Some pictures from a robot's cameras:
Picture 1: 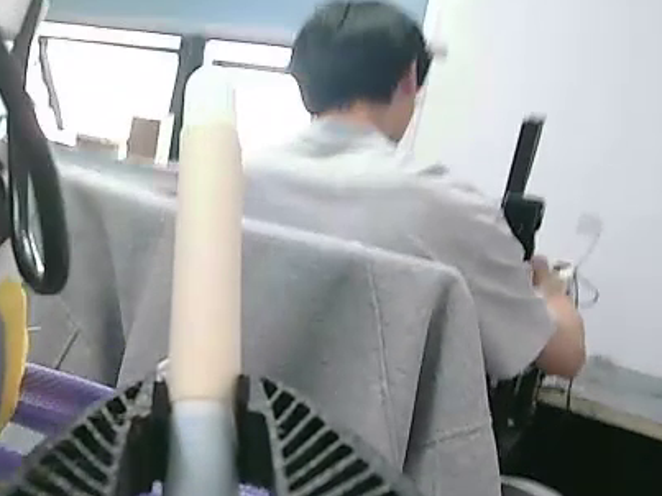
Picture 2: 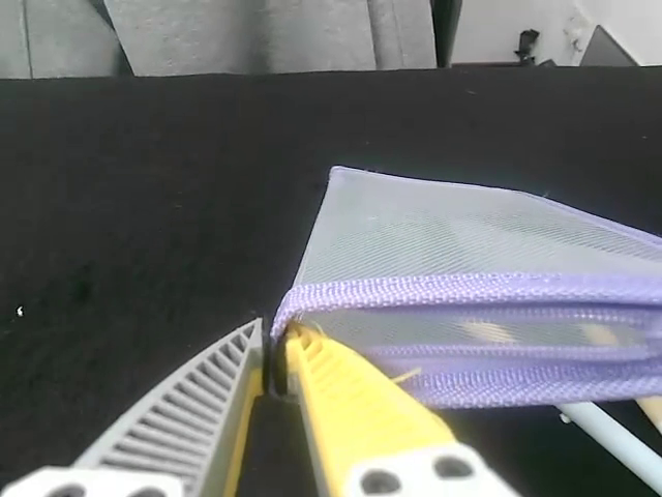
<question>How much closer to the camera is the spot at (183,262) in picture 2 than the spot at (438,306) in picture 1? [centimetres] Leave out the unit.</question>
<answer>22.2</answer>
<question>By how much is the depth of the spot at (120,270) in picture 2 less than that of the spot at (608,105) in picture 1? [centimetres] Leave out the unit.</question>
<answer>142.4</answer>
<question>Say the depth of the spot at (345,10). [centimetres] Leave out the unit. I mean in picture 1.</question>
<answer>92.4</answer>
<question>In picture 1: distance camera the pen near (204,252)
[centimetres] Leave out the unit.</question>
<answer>14.4</answer>
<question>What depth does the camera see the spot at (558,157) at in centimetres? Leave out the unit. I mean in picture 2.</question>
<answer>34.6</answer>
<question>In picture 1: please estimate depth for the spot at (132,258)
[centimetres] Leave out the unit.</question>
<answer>63.8</answer>
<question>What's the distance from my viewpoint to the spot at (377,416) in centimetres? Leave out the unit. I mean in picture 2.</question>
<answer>9.3</answer>
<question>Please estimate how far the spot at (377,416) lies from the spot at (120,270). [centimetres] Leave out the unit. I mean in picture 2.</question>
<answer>28.7</answer>
